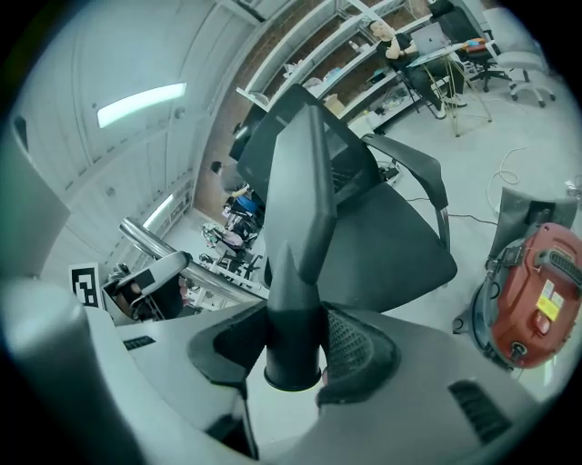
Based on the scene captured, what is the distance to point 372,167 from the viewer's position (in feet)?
1.44

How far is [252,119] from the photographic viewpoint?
1932 mm

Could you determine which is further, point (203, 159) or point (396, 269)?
point (203, 159)

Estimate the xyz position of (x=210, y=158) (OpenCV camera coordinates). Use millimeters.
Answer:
(-2297, -2097, 3108)

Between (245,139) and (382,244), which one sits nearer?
(382,244)

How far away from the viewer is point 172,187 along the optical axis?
2986mm

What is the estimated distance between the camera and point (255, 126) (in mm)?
2028

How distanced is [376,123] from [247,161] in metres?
1.99

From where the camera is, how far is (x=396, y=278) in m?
0.31

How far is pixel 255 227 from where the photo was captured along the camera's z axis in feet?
8.71

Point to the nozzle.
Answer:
[300,226]

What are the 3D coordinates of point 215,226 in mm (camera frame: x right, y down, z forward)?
(-1349, -151, 2128)

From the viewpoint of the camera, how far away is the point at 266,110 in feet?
5.26

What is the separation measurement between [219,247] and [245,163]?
192.5 centimetres

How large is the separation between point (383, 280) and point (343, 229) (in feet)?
0.92

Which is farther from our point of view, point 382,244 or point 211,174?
point 211,174

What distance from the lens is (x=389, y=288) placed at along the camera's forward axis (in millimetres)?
314

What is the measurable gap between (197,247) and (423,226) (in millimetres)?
5752
